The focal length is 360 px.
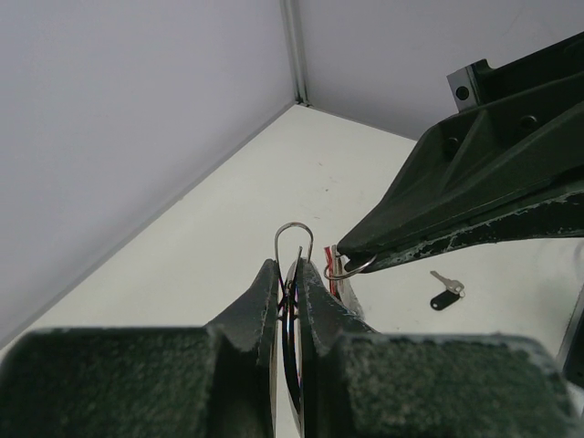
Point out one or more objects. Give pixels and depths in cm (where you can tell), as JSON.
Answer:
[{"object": "keyring", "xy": [294, 239]}, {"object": "black tag", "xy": [447, 292], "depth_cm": 54.1}]

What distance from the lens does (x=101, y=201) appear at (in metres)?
0.668

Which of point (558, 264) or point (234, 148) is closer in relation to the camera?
point (558, 264)

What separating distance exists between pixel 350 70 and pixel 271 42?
0.200 metres

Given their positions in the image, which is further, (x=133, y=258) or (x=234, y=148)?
(x=234, y=148)

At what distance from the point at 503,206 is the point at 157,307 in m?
0.597

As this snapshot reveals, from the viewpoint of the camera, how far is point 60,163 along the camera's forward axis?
58.6 cm

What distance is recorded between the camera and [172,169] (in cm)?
76.5

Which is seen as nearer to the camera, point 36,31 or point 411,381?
point 411,381

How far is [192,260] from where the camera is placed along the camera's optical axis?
662 millimetres

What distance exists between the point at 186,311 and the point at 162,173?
31.0cm

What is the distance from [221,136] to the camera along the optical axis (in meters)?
0.835

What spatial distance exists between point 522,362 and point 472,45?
76.0 cm

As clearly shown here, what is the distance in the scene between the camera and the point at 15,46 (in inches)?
19.05

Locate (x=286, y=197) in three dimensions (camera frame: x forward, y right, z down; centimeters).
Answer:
(72.8, -1.3, -5.1)

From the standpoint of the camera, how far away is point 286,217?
0.692 m

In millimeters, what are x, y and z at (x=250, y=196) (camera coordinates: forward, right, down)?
(746, -87, -54)

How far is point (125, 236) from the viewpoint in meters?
0.729
